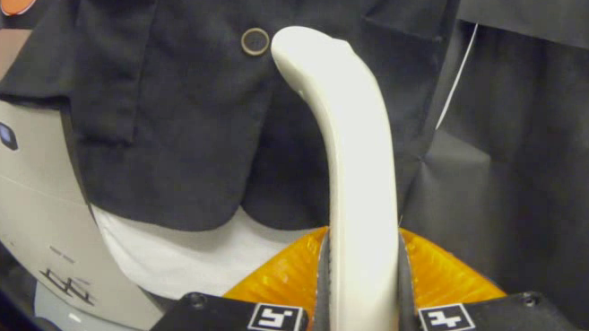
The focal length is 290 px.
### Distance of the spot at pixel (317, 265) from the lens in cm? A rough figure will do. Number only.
11

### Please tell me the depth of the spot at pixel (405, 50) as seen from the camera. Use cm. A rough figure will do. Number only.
23

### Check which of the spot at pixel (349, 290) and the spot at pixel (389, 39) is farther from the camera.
spot at pixel (389, 39)

